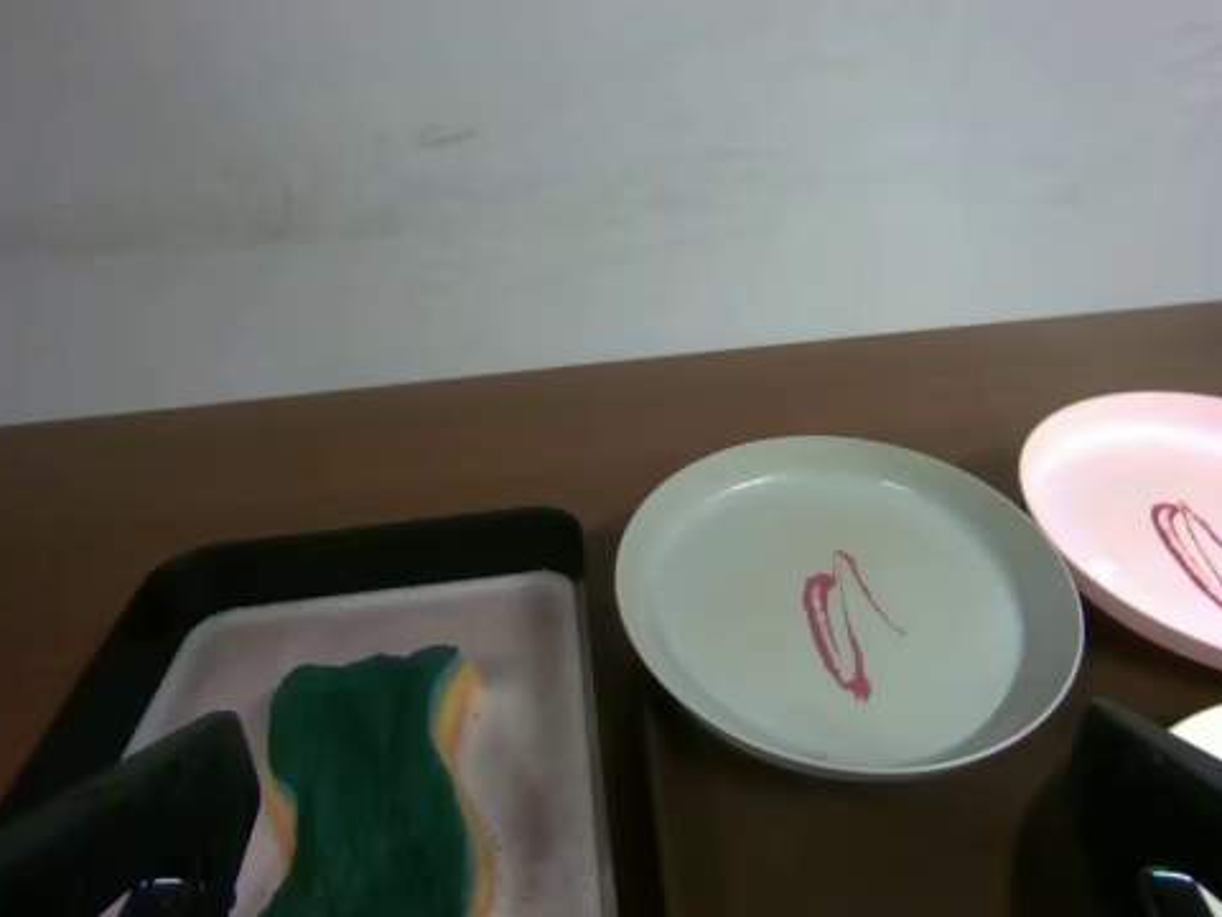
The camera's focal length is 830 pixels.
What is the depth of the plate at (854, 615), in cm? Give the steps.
True size ≈ 18.2 cm
Edge pixels: (622, 608), (1078, 608)
Size in pixels = 1078 - 622 = 456 px
Depth = focal length × true size / size in pixels = 830 × 18.2 / 456 = 33.1 cm
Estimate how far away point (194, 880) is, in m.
0.085
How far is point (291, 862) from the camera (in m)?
0.245
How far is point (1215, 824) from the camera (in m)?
0.069
